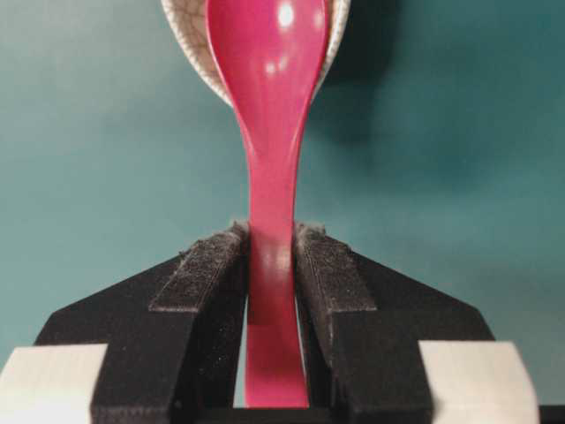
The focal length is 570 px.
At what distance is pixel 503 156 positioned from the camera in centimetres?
21.4

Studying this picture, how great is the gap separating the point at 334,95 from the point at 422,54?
0.036 m

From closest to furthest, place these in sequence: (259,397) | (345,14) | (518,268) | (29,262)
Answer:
(259,397) < (345,14) < (518,268) < (29,262)

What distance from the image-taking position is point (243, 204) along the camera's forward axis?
0.779ft

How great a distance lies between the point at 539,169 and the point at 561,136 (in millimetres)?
14

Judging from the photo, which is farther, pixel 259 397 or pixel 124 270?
pixel 124 270

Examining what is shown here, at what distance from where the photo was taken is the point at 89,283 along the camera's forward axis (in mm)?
260

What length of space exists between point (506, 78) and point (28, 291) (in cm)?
22.4

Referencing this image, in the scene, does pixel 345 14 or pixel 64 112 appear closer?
pixel 345 14

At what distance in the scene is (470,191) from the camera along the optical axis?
0.717 feet

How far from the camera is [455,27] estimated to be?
208mm

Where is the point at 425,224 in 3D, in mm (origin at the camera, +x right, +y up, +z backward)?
(58, -2, -225)

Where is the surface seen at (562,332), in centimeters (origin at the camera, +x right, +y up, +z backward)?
(11.0, -4.3, -22.2)

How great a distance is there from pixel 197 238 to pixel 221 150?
0.128ft

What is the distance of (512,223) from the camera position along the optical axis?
0.218 metres

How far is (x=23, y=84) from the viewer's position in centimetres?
24.5

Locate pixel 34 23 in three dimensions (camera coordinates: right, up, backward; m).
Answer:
(-0.102, 0.082, -0.239)

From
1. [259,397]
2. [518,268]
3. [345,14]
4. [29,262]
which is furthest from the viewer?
[29,262]

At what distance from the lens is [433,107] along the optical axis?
215 millimetres

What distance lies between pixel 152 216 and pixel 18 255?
0.228ft

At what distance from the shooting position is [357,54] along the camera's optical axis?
8.51 inches

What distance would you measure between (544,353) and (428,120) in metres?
0.103
